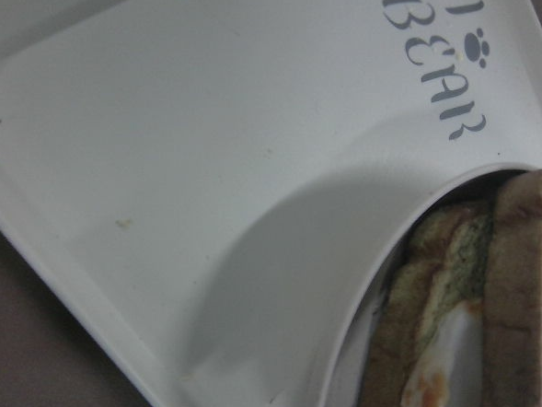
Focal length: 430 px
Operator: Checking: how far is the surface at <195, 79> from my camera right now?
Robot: 0.164 meters
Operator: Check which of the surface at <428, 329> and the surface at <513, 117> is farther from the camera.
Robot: The surface at <513, 117>
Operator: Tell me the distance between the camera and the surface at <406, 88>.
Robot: 0.209 meters
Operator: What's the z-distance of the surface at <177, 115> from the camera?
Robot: 0.160 meters
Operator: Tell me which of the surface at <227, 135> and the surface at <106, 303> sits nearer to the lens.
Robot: The surface at <106, 303>
